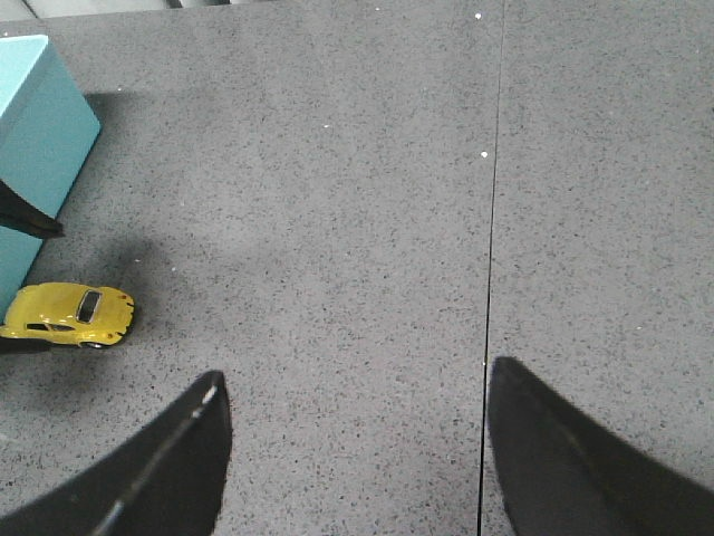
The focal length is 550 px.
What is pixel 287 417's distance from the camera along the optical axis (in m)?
0.370

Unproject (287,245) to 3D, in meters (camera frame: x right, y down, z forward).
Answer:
(-0.054, -0.008, 0.446)

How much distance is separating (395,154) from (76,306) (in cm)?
28.0

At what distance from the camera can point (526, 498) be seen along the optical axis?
0.095 metres

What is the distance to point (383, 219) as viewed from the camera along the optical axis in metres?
0.443

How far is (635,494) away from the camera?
6.7cm

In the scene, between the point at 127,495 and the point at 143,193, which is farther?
the point at 143,193

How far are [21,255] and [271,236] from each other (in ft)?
0.698

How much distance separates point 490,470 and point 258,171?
0.312 m

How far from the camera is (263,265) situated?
441 millimetres

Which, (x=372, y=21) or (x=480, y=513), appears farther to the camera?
(x=372, y=21)

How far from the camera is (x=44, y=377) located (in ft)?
1.390

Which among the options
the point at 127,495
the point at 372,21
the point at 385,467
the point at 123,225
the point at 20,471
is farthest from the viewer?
the point at 372,21

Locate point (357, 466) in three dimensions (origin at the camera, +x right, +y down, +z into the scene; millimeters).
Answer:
(2, 132, 345)

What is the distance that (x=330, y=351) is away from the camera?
389mm

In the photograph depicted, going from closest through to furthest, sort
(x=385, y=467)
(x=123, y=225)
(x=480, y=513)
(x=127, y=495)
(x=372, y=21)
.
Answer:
(x=127, y=495) → (x=480, y=513) → (x=385, y=467) → (x=123, y=225) → (x=372, y=21)

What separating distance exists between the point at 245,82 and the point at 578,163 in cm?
33.4

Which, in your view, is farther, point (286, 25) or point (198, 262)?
point (286, 25)

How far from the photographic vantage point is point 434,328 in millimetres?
384

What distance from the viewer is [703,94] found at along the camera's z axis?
0.450m

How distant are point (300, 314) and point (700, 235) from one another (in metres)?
0.287

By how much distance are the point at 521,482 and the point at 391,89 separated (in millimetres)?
467

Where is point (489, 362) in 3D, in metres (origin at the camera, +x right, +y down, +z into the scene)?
(0.090, 0.071, 0.365)
